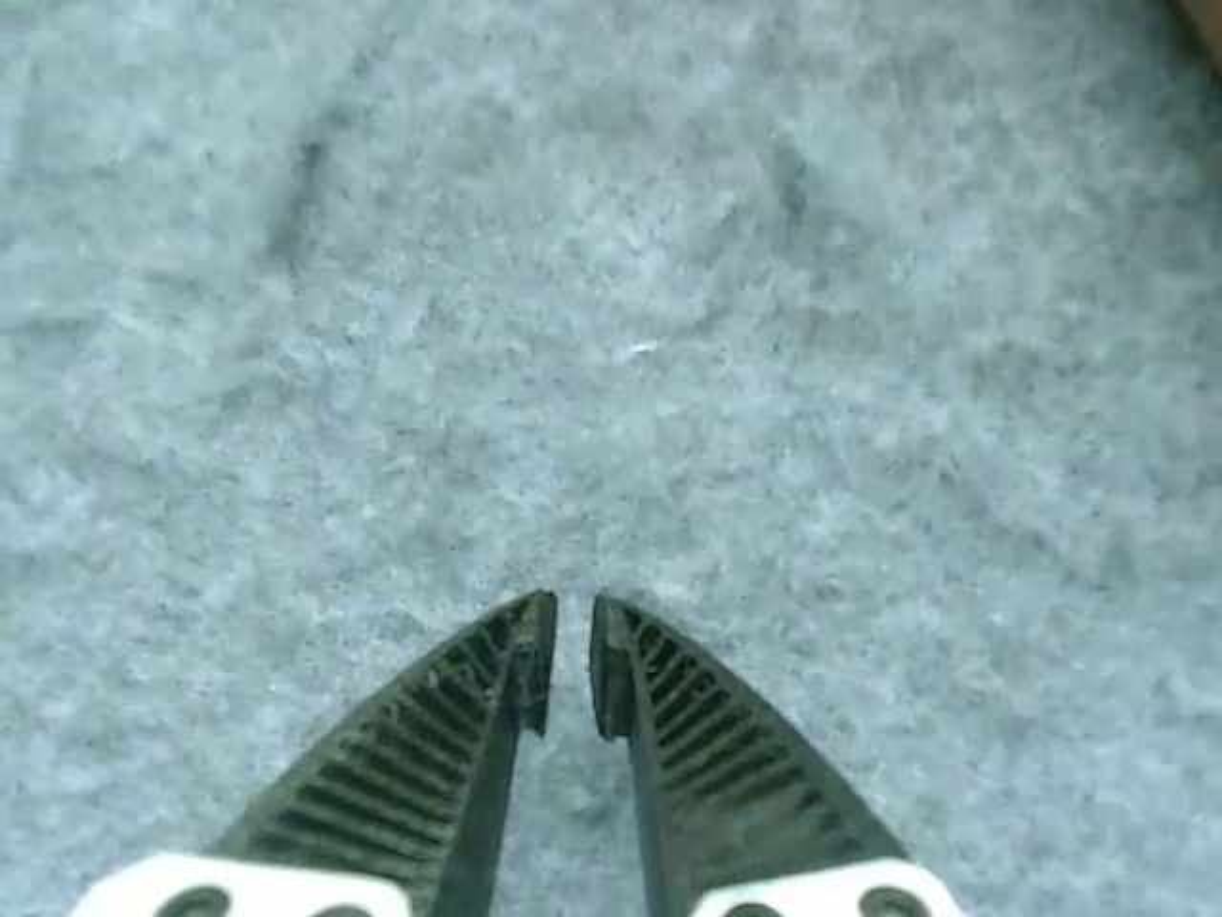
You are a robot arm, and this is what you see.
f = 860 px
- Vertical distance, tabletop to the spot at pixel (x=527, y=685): 2.5cm.
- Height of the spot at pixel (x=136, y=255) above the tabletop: 0.0cm.
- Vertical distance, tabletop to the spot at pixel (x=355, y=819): 5.2cm.
